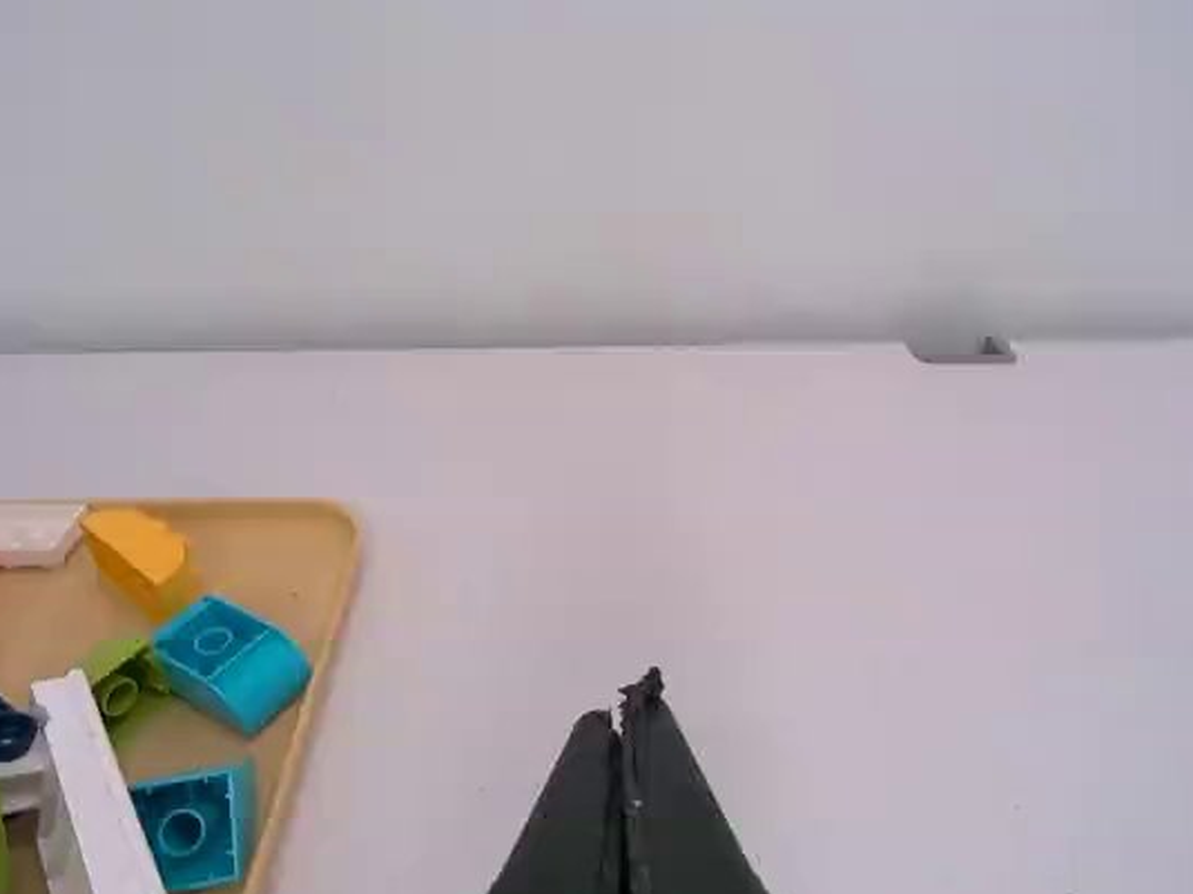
For horizontal centring in the image, the blue block at pixel x=233, y=663 has to move to the right.
Going from the yellow block at pixel x=143, y=562 to the blue block at pixel x=233, y=663 in camera left/right, up/down and forward/back terms: 0.049 m right, 0.031 m down and 0.030 m back.
